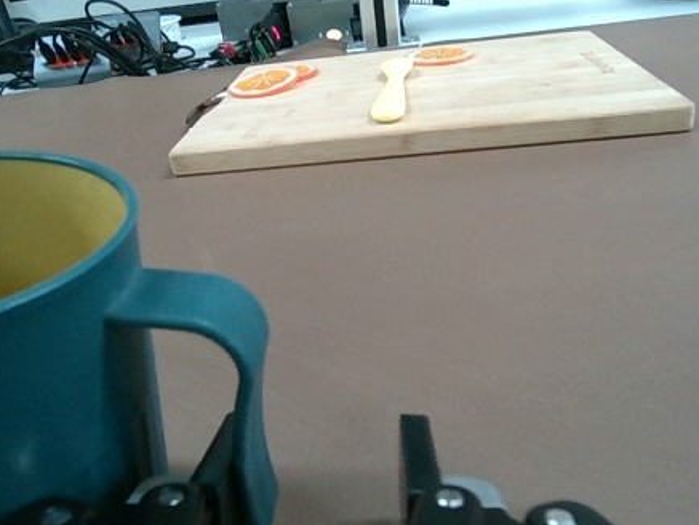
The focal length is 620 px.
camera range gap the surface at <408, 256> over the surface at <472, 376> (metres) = 0.073
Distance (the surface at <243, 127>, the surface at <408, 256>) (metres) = 0.201
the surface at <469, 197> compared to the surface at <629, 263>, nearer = surface at <629, 263>
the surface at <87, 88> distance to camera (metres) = 0.688
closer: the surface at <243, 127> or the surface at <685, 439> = surface at <685, 439>
